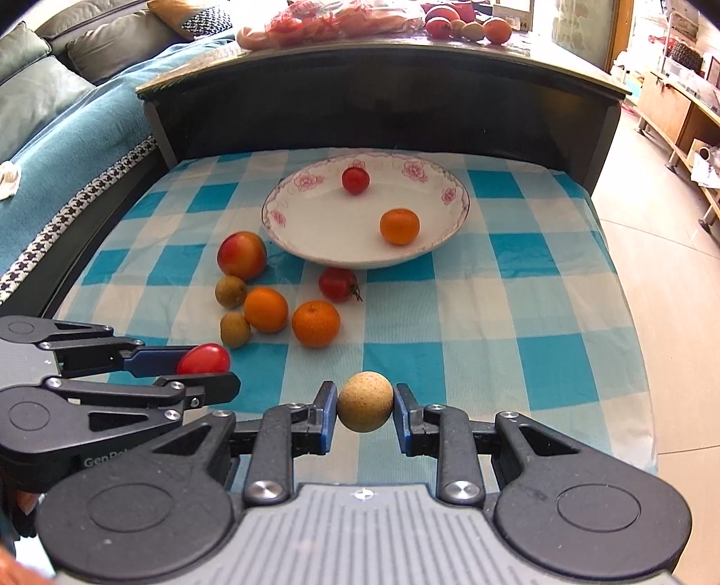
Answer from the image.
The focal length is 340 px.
Question: Can you estimate how wide the orange @ (316, 319) actually is? Report lengths in millimeters. Use a full sentence.
Answer: A grasp on the orange @ (316, 319) requires a jaw opening of about 34 millimeters.

Question: How far are the small tan round fruit @ (366, 397) and the orange @ (316, 319) from each other? Report lengths in millimeters. Use a full sentence.
Answer: The distance of the small tan round fruit @ (366, 397) from the orange @ (316, 319) is about 104 millimeters.

Question: Camera distance of the orange @ (316, 319)? Report lengths in millimeters. Use a full sentence.
Answer: The orange @ (316, 319) sits 223 millimeters from the camera.

Question: What is the distance between the camera and the small tan round fruit @ (366, 397)? Report lengths in millimeters. Use a full sentence.
Answer: Seen from the camera, the small tan round fruit @ (366, 397) lies at a depth of 129 millimeters.

